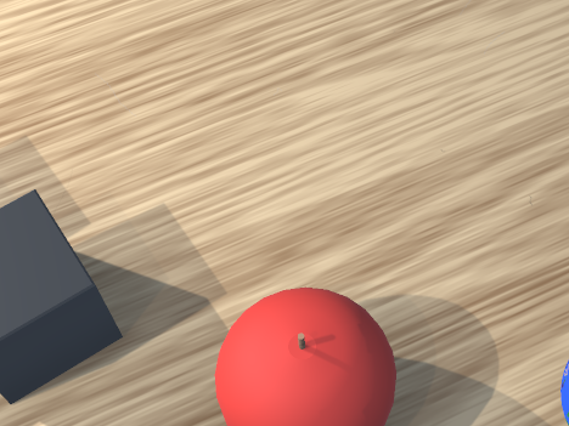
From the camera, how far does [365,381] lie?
37.8 centimetres

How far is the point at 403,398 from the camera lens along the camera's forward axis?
43.6 cm

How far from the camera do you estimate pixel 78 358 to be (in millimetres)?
449

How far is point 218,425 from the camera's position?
1.428ft

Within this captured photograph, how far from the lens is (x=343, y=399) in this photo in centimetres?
37.3

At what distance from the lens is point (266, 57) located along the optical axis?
21.14 inches

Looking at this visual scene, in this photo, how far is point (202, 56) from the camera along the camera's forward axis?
1.772ft

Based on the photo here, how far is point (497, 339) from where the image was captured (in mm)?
447
